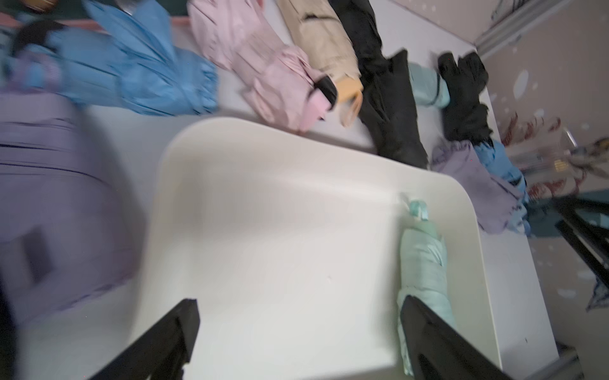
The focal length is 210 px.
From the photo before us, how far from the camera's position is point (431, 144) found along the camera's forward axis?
1.343ft

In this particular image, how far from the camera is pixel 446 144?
1.407 ft

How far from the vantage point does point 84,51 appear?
168 mm

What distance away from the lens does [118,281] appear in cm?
15.8

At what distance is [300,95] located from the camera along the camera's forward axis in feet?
0.77

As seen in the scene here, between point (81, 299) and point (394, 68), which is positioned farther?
point (394, 68)

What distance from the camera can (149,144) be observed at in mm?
214

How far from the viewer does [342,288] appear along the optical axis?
0.26 metres

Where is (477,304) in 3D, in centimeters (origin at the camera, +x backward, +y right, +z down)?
(-26.3, 21.8, 13.7)

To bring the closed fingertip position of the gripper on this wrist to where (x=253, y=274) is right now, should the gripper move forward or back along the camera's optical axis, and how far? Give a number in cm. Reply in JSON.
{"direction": "forward", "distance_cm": 12.9}

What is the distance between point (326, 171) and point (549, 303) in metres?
0.65

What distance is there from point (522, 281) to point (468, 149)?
1.008 feet

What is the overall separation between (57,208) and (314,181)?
0.23m

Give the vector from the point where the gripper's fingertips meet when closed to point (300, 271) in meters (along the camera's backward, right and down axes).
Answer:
(-0.150, 0.000, 0.042)

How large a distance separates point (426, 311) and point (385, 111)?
0.28 m

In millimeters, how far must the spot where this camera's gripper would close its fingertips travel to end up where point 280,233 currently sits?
152

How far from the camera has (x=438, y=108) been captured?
0.44 metres

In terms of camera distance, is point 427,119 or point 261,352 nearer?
point 261,352

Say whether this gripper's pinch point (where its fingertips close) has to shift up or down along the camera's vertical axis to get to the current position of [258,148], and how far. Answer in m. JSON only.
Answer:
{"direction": "up", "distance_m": 0.085}

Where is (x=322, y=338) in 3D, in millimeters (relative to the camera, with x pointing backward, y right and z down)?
(-238, 25, 160)

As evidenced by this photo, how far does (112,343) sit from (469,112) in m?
0.56

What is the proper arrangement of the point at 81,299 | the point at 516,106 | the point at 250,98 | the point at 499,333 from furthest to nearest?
the point at 516,106, the point at 499,333, the point at 250,98, the point at 81,299

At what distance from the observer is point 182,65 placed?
18.6 cm

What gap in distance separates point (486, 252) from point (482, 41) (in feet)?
1.88

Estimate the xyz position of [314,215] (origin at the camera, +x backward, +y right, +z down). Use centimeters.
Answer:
(-26.8, 1.7, 3.5)

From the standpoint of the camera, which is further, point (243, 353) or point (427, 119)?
point (427, 119)

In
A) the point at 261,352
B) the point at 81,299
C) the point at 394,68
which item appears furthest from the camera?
the point at 394,68
